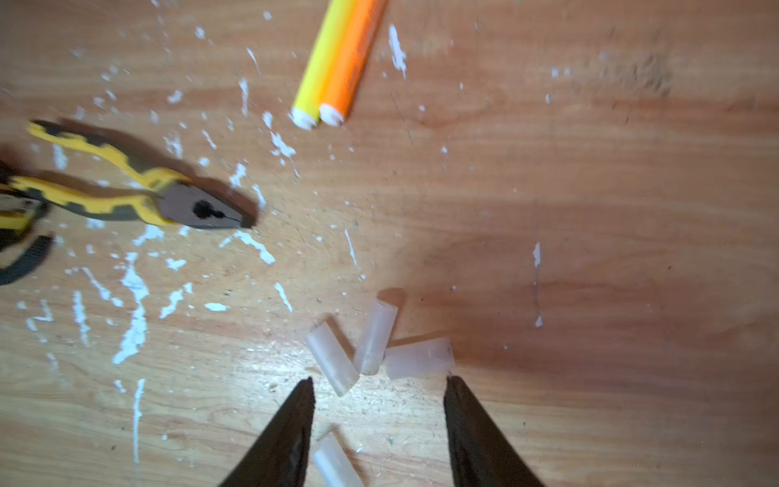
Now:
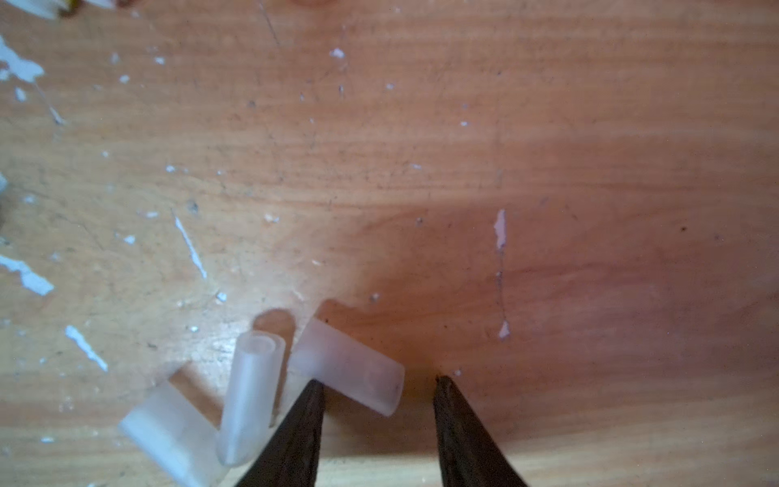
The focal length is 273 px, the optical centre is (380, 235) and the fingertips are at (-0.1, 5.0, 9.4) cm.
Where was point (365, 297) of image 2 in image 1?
[447, 287]
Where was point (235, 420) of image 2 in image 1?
[368, 347]
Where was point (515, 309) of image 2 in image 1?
[546, 308]
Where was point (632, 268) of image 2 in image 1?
[632, 290]
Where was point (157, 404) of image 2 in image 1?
[319, 335]
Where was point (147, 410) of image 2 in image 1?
[314, 336]
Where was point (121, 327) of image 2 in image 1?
[304, 287]
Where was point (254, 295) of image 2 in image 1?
[381, 278]
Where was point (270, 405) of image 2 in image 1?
[386, 344]
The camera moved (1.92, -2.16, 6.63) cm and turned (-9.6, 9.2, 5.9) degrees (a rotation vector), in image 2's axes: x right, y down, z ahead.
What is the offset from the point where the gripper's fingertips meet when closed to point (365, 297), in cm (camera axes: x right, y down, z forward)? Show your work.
Same point in image 1: (447, 287)
Lens distortion: small
With the camera's turn undone = (447, 287) rotated by (9.6, -9.2, -5.9) degrees = (404, 235)
Parallax in y = 235 − 297 = -62 px
Pixels from centre = 235 − 235 = 0 px
Depth = (focal length × move down − pixels from centre × move ahead) / parallax = (273 × (-2.16) − 0 × 6.63) / (-62) = (-589.68 − 0) / (-62) = -589.68 / (-62) = 9.5 cm
Right of the camera ≈ -0.5 cm
Down from the camera ≈ 2.0 cm
From the fingertips = (right, down, depth) − fingertips = (-0.5, 2.0, 9.5) − (-0.1, 5.0, 9.4) = (-0.4, -3.0, 0.1) cm
Between the fingers? no
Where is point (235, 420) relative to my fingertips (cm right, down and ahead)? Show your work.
Same point in image 1: (368, 347)
Lens distortion: small
With the camera's turn undone = (368, 347) rotated by (9.6, -9.2, -5.9) degrees = (334, 301)
Parallax in y = 301 − 420 = -119 px
Pixels from centre = 301 − 235 = 66 px
Depth = (focal length × move down − pixels from centre × move ahead) / parallax = (273 × (-2.16) − 66 × 6.63) / (-119) = (-589.68 − 437.58) / (-119) = -1027.26 / (-119) = 8.6 cm
Right of the camera ≈ -4.6 cm
Down from the camera ≈ 5.5 cm
From the fingertips = (right, down, depth) − fingertips = (-4.6, 5.5, 8.6) − (-0.1, 5.0, 9.4) = (-4.5, 0.5, -0.8) cm
Between the fingers? maybe
